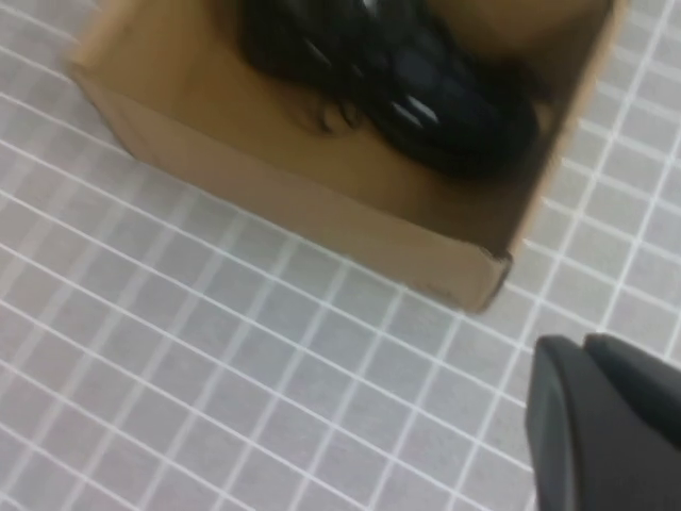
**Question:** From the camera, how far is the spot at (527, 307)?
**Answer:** 49.1 centimeters.

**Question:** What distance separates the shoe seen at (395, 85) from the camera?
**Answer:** 49.1 centimeters.

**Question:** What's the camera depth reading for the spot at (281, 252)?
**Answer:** 51.7 centimeters.

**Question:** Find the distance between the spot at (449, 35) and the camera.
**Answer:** 50.2 centimeters.

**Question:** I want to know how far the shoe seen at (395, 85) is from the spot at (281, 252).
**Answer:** 15.8 centimeters.

